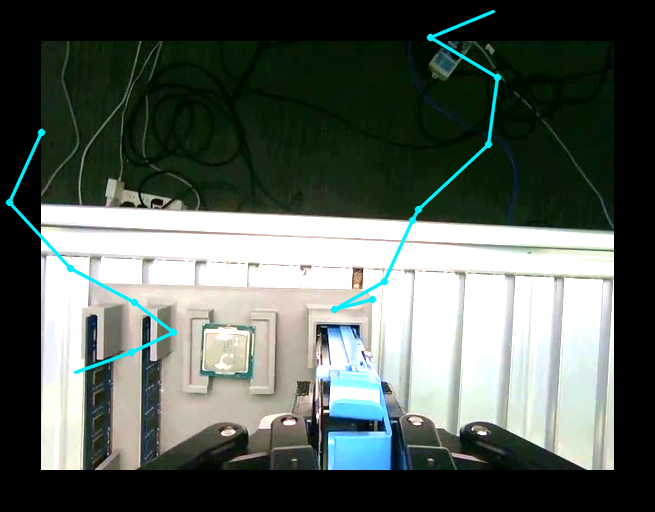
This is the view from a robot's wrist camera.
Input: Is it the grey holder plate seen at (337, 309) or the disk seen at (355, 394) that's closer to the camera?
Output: The disk.
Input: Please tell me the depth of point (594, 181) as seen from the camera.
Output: Around 1.129 meters.
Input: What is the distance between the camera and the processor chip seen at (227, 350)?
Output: Around 0.250 meters.
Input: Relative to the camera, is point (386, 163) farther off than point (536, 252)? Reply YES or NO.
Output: YES.
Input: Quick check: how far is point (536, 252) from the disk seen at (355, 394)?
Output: Around 0.227 meters.
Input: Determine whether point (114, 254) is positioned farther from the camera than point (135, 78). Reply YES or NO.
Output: NO.
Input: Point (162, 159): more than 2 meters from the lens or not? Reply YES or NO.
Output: NO.
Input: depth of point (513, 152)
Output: Around 1.115 meters.
